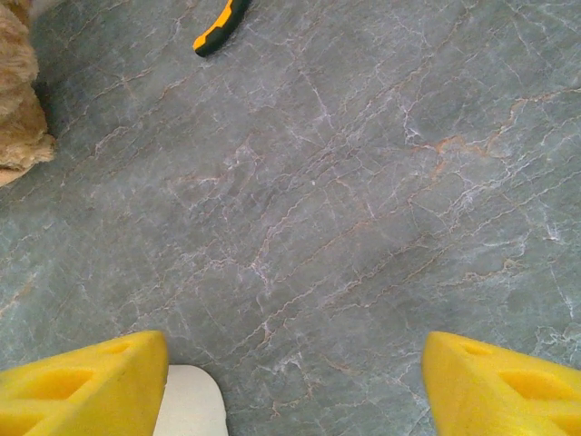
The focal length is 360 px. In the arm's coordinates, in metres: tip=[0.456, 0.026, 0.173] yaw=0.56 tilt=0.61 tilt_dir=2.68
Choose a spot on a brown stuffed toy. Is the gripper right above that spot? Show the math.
Brown stuffed toy: pixel (27, 145)
Where the gripper would land: (373, 280)
Gap right in the picture ≈ -0.283 m
Gap up in the picture ≈ 0.106 m
Picture right, in the arm's axes = (cos(yaw), sin(yaw)) = (cos(0.56), sin(0.56)) = (0.847, 0.531)
Picture up, in the arm's axes = (-sin(yaw), cos(yaw)) = (-0.531, 0.847)
Move = gap right × picture right + gap up × picture up = -0.283 × (0.847, 0.531) + 0.106 × (-0.531, 0.847) = (-0.296, -0.060) m
New position = tip + move = (0.456, 0.026) + (-0.296, -0.060) = (0.160, -0.034) m
Distance to move = √((-0.296)² + (-0.060)²) = 0.302 m
Lined up (within 0.02 m)? 0.302 ≥ 0.02, so no
